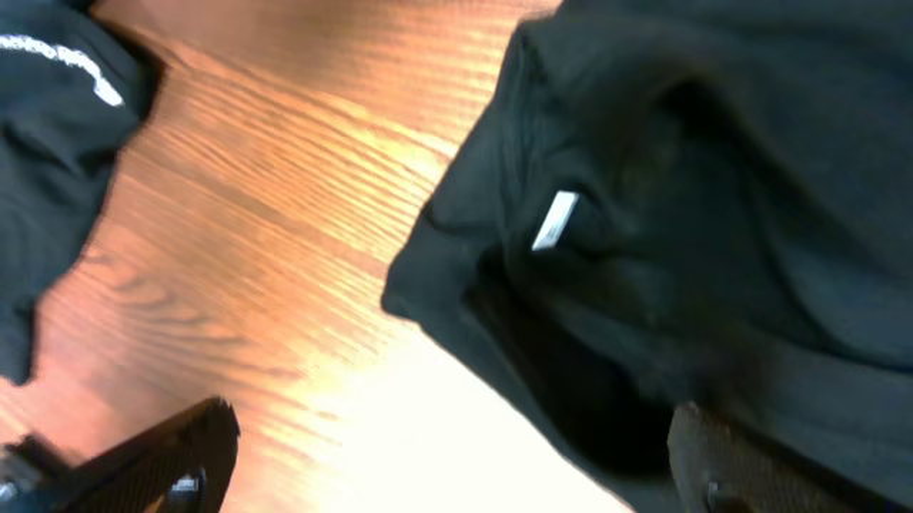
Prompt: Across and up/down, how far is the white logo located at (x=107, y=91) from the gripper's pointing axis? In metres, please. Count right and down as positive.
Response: [-0.21, -0.05]

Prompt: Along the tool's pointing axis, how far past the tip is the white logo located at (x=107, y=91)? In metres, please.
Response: 0.22

